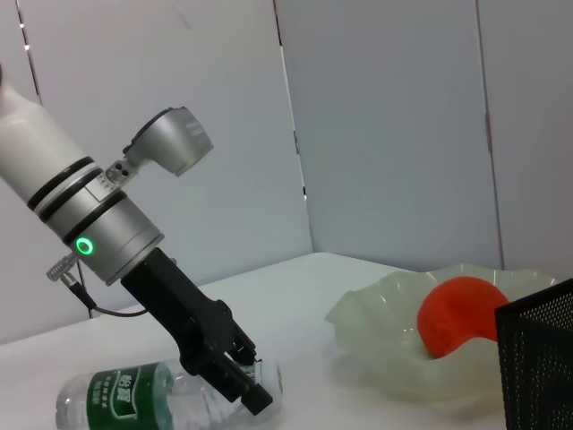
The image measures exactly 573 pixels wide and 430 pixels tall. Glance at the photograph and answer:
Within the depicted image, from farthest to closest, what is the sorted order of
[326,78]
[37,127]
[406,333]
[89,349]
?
[326,78] > [89,349] > [406,333] > [37,127]

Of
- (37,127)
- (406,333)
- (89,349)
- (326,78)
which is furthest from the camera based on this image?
(326,78)

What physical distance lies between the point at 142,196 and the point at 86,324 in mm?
211

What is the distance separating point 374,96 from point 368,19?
0.107 meters

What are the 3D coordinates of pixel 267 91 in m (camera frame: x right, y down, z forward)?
(-0.045, -0.219, 0.956)

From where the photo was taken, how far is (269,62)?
95.3 centimetres

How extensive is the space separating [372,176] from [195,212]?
300 millimetres

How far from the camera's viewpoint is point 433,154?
73.5 centimetres

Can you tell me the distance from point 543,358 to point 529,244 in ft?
1.247

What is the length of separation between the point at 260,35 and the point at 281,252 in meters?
0.385

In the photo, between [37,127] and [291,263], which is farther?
[291,263]

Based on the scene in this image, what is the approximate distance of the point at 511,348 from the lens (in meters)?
0.310

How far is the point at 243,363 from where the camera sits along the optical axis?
45.1 centimetres

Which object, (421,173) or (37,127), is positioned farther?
(421,173)

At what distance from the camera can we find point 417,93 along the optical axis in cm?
73.4

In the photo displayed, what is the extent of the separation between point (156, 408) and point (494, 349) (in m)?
0.253

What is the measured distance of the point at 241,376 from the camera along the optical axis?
40.4 centimetres

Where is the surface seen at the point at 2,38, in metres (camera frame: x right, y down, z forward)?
(-0.397, -0.242, 0.747)

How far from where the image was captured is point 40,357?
691 mm

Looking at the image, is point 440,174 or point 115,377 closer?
point 115,377

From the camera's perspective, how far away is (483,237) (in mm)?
698

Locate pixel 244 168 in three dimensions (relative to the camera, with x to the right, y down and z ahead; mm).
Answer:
(-84, -83, 950)

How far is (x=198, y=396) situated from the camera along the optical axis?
1.401ft
